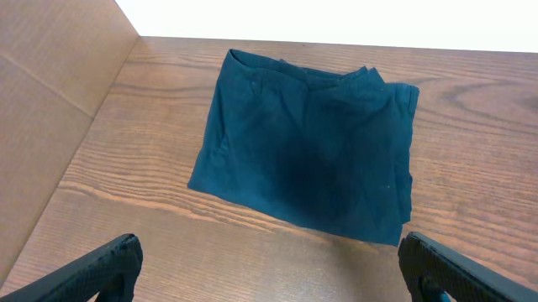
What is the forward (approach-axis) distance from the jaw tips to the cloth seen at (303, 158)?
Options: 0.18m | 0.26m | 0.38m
0.26m
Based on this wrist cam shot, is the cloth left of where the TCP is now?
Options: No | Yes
No
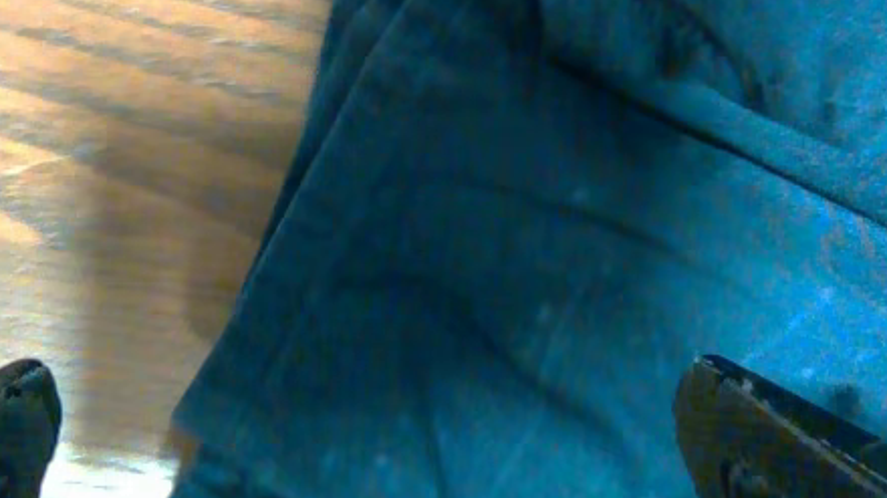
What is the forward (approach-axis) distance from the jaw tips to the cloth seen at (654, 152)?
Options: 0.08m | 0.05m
0.08m
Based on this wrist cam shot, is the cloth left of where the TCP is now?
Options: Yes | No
No
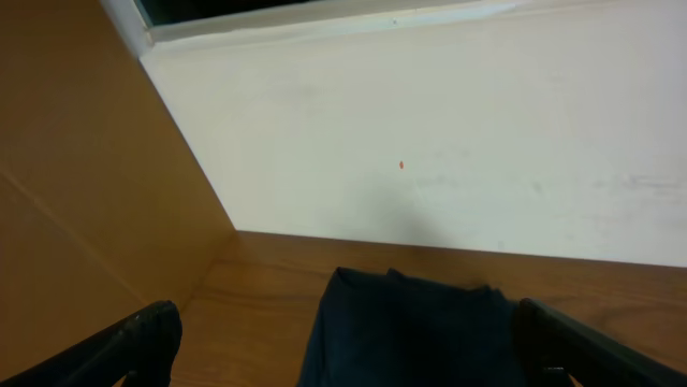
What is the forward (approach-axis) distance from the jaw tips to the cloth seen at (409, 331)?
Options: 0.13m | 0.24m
0.24m
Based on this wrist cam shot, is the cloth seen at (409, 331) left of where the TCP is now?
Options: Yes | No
No
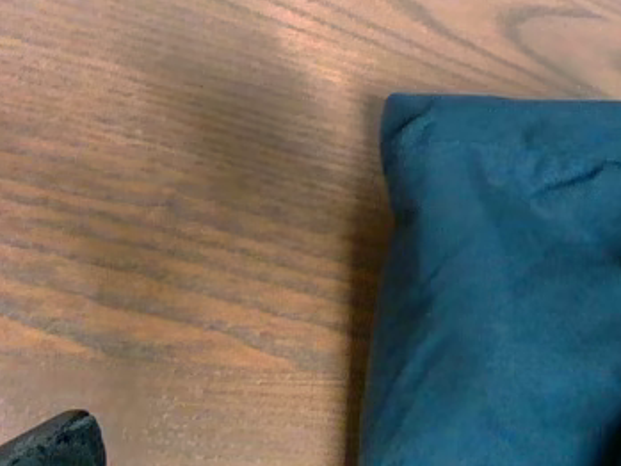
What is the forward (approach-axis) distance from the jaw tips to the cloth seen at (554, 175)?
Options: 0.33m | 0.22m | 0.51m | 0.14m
0.22m
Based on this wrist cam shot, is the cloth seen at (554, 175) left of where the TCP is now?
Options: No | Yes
No
